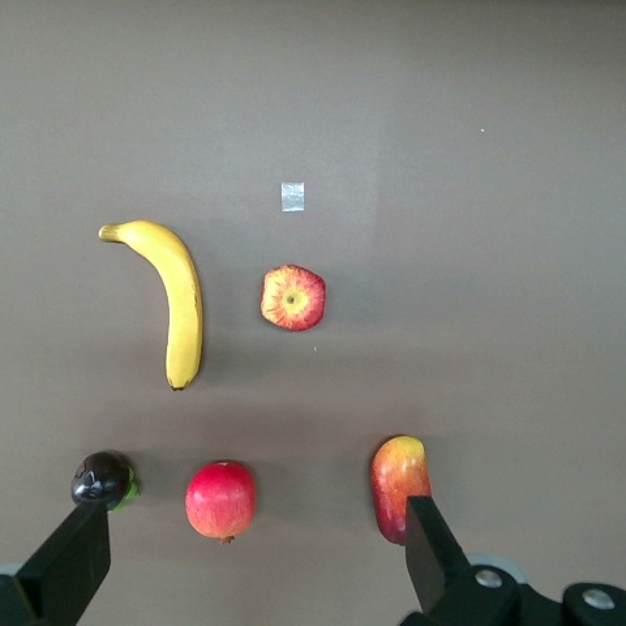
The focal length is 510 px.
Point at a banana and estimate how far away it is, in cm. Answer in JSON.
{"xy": [150, 240], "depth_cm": 51.8}
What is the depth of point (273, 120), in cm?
53.2
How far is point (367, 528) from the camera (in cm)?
59.4
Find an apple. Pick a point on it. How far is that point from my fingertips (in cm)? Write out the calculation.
Where the fingertips would meet: at (260, 509), depth ≈ 16.4 cm
Apple: at (292, 305), depth ≈ 50.0 cm
Forward = object depth − fingertip depth = 50.0 − 16.4 = 33.6 cm
Right of the fingertips ≈ 1.1 cm
Down from the fingertips ≈ -7.5 cm
Distance = √(forward² + right² + down²) = √(33.6² + 1.1² + (-7.5)²) = 34.4 cm
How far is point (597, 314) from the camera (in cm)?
56.6
